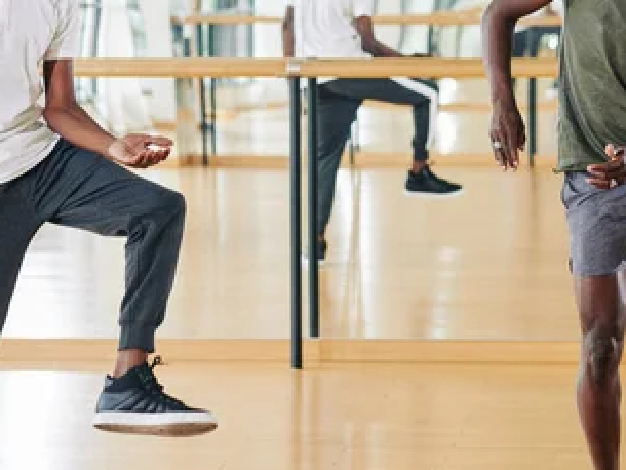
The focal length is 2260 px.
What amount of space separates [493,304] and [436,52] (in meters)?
4.12

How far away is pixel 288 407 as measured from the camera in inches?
262

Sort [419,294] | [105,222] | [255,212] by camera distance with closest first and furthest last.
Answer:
[105,222]
[419,294]
[255,212]

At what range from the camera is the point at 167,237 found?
194 inches

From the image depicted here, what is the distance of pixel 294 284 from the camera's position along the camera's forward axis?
7.33 meters

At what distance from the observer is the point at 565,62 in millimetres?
4966

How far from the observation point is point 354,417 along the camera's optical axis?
6.49 m

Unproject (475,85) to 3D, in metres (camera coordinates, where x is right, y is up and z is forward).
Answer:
(0.92, 0.85, 12.81)

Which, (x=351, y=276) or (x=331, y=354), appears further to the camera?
(x=351, y=276)

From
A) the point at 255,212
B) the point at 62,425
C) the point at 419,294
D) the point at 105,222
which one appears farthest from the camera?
the point at 255,212

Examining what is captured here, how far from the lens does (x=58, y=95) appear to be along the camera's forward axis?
4961mm

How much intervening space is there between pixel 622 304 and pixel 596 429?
287mm

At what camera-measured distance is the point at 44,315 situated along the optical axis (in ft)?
26.8

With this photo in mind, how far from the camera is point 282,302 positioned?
27.4ft

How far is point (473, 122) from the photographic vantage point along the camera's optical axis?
12390mm

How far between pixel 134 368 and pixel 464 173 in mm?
7702

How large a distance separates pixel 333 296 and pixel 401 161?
359 centimetres

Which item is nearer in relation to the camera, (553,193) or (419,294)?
(419,294)

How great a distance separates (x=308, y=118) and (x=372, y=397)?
1.07m

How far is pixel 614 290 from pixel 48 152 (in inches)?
50.6

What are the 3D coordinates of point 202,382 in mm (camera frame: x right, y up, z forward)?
(-347, -463, 7094)

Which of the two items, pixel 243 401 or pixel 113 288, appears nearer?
pixel 243 401

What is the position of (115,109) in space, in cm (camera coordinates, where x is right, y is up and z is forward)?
(-111, 70, 1268)
